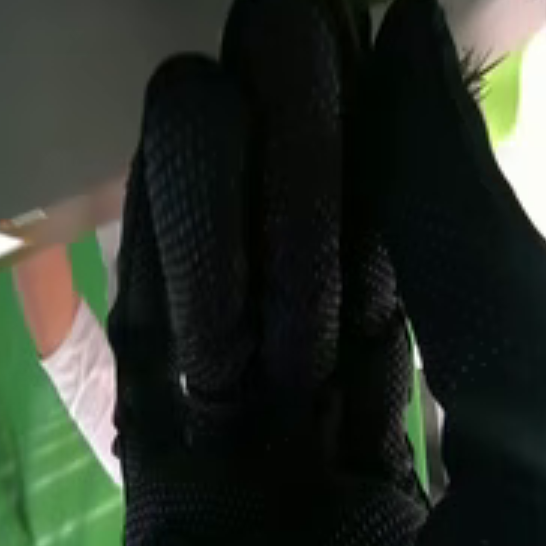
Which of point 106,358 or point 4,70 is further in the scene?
point 106,358

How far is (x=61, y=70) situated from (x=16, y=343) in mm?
1244

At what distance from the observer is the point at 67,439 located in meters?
1.172

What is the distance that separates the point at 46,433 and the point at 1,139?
4.009 feet

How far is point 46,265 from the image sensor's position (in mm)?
557

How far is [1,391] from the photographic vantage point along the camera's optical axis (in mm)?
1099

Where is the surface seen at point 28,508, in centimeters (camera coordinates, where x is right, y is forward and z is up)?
(-84.6, 113.5, -45.8)

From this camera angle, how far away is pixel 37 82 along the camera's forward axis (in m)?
0.147

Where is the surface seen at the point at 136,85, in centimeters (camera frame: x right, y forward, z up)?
(-7.2, 17.9, 5.6)

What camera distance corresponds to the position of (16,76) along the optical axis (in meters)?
0.139

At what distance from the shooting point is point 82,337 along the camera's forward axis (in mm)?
637

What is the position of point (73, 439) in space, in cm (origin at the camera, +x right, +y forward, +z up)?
(-71.1, 117.9, -33.4)

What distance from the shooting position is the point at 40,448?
114.4 centimetres

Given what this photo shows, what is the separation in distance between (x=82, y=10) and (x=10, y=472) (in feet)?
4.461

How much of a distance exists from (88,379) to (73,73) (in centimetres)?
60.2

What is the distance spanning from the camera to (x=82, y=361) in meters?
0.643

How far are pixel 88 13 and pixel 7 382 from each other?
1.303 meters

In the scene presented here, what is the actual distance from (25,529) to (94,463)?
0.801 feet

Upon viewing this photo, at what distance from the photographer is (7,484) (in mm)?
1114
